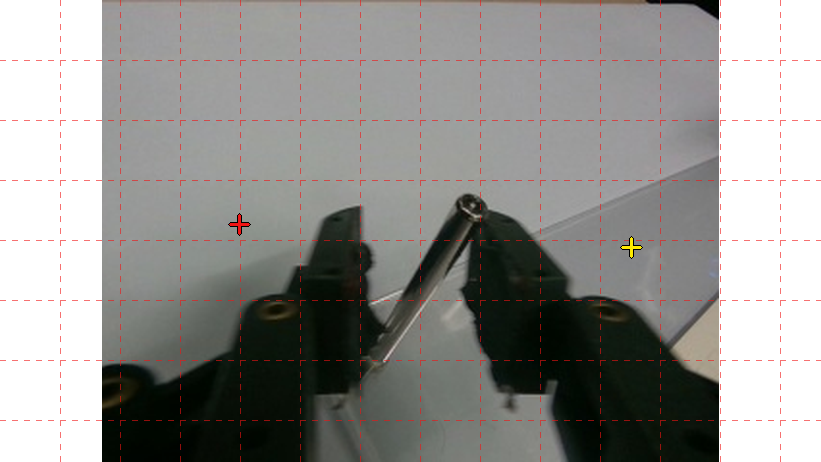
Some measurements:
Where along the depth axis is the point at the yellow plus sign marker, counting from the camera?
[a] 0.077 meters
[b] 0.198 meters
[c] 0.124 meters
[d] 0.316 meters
b
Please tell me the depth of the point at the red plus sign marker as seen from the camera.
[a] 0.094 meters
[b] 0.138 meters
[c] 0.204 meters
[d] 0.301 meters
b
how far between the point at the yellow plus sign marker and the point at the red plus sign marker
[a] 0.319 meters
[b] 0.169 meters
b
